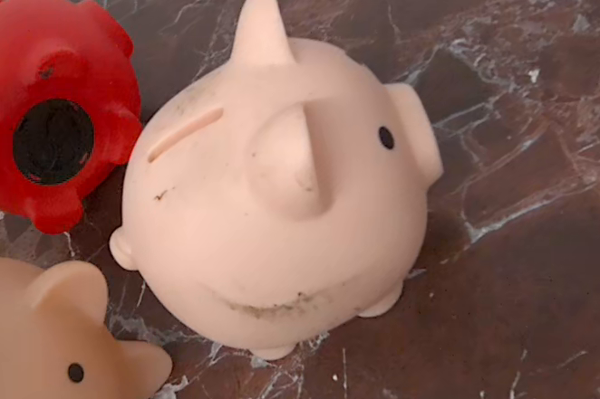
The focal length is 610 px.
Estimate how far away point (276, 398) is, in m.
0.260
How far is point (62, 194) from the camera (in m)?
0.334
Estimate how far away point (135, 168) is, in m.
0.222
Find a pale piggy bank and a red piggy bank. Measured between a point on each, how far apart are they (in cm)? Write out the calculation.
Pale piggy bank: at (271, 192), depth ~ 18.3 cm
Red piggy bank: at (33, 99), depth ~ 30.4 cm
Gap in the image plane ~ 11.9 cm
Depth gap = 30.4 - 18.3 = 12.1 cm
Distance = sqrt(gap in the image plane**2 + depth gap**2) = sqrt(11.9**2 + 12.1**2) = 17.0 cm
